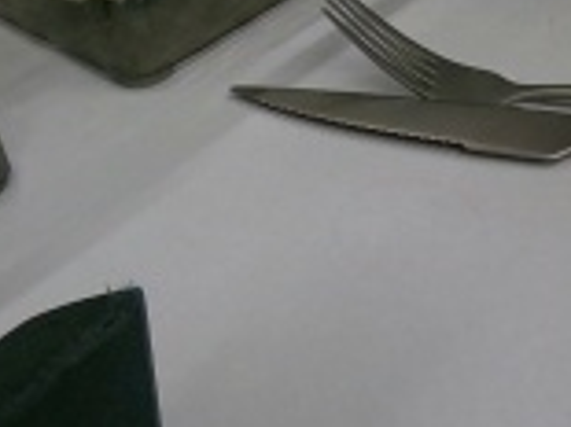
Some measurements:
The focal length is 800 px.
1. Estimate the camera's range to the knife at (561,134). (Unit: inches)
Close to 8.8 in.
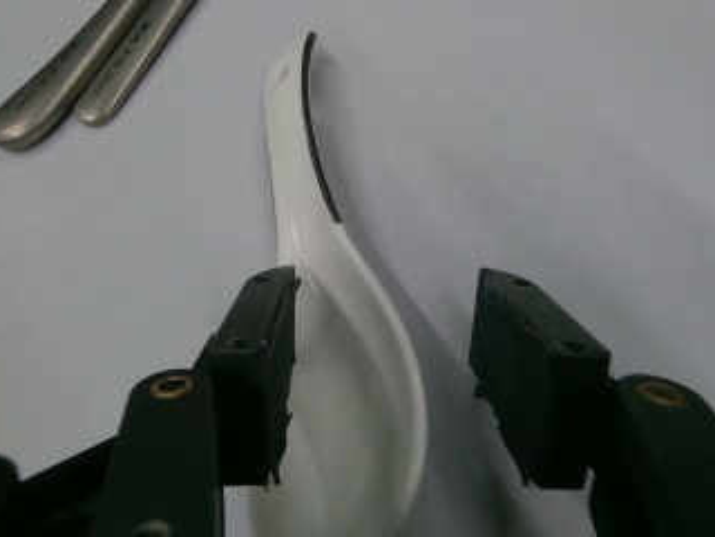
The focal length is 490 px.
2. Estimate the camera's range to the counter at (588,144). (Unit: inches)
Close to 5.0 in.
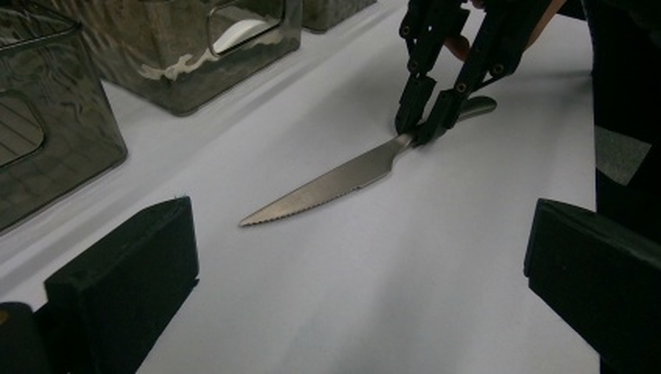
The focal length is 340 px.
3. Estimate the camera's range to the knife at (328,186). (Unit: inches)
Close to 7.9 in.
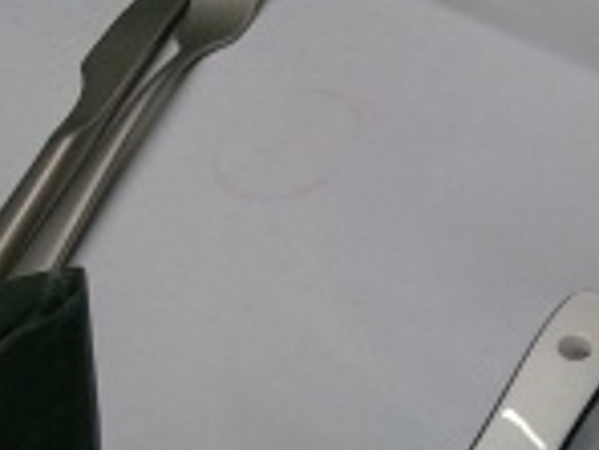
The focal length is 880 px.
4. Estimate the camera's range to point (592,261). (Unit: inches)
Close to 7.0 in.
